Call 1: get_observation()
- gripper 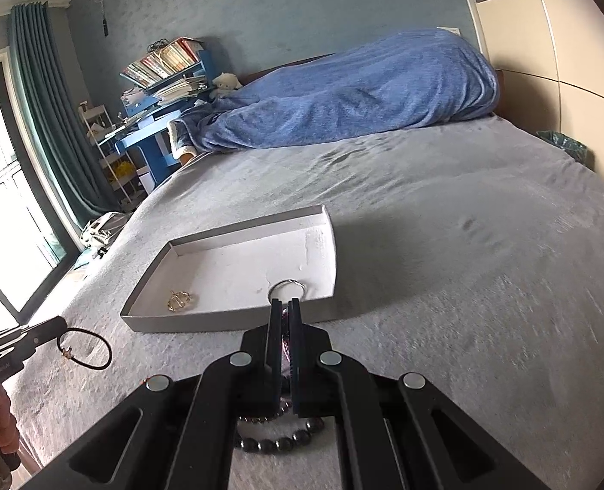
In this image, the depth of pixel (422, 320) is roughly 23.5 centimetres.
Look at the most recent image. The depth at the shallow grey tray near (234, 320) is 27.1 centimetres.
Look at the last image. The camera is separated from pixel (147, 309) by 34.4 centimetres.
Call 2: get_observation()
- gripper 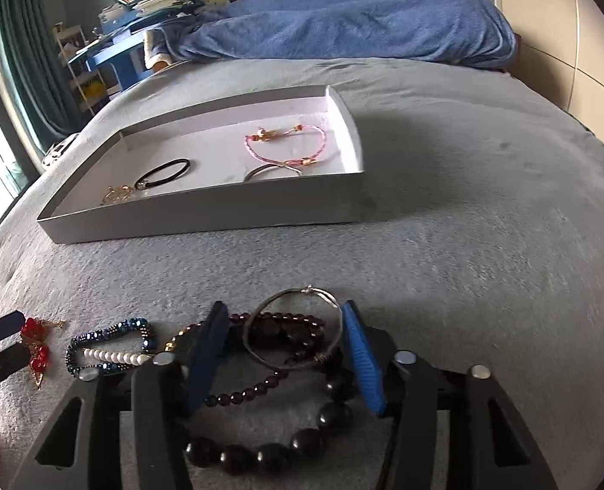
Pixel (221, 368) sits 11.0 centimetres from the camera.
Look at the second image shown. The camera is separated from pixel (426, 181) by 18.9 centimetres.
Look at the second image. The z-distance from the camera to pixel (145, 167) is 25.2 centimetres.
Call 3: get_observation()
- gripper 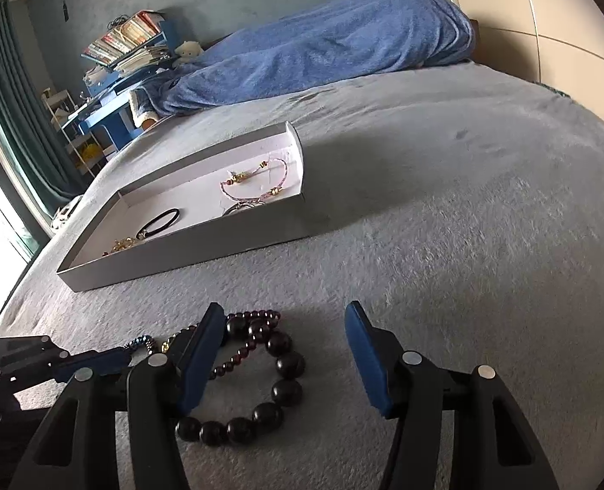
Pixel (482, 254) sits 14.1 centimetres from the camera.
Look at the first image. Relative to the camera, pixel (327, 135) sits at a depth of 91.5 centimetres.
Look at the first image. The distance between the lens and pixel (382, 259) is 32.5 centimetres.
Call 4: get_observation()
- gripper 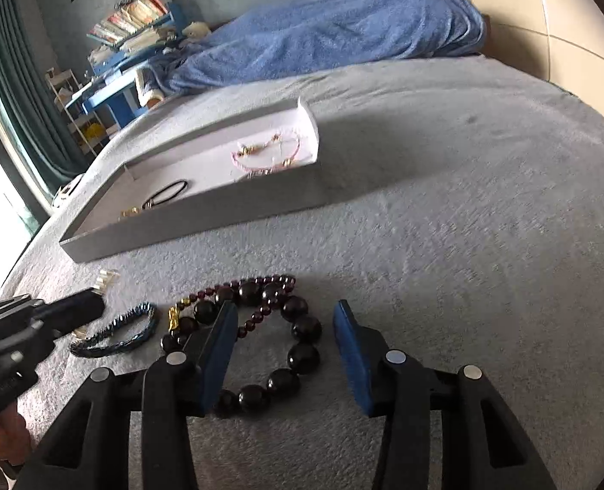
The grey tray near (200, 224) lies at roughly 19.8 centimetres from the camera.
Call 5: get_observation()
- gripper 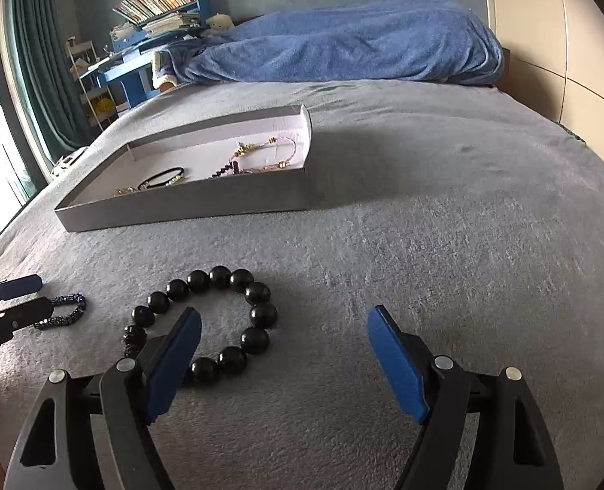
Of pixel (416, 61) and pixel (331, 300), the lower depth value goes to pixel (331, 300).
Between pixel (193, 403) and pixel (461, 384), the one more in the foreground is pixel (461, 384).
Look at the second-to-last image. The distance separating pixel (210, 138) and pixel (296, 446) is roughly 35.5 centimetres.
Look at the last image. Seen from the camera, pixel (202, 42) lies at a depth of 94.4 centimetres.
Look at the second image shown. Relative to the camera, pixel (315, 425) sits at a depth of 9.0 centimetres.
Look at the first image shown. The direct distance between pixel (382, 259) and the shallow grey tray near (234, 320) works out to 19.3 centimetres.
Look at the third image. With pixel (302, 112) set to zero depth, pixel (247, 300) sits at -30.7 centimetres.
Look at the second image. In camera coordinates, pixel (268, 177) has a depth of 20.4 centimetres.
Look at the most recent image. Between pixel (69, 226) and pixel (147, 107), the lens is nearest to pixel (69, 226).
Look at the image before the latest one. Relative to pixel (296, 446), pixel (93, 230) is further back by 10.4 centimetres.
